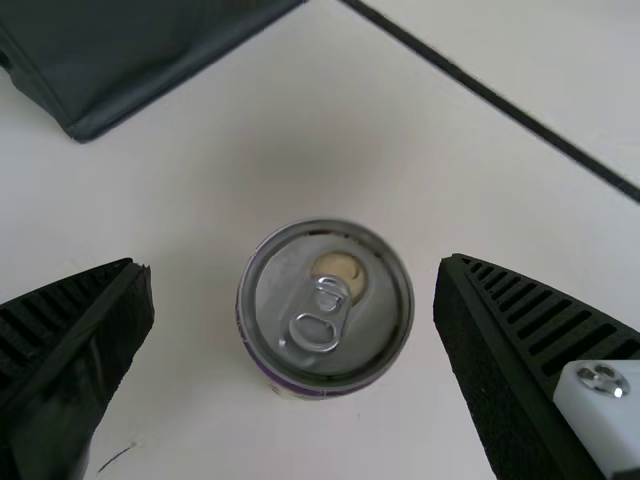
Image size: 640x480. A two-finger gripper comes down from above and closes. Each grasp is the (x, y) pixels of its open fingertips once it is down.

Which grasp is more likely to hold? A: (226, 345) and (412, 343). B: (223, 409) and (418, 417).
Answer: A

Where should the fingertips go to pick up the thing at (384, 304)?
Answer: [[242, 264], [401, 360]]

